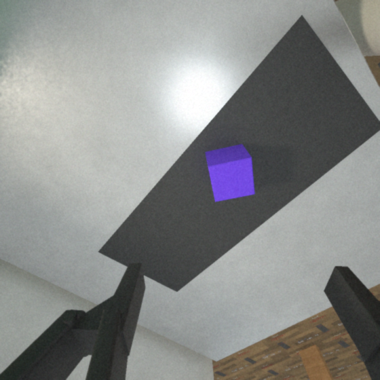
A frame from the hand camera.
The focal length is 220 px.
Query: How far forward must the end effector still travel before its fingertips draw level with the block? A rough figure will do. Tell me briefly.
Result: Around 21 cm to go.
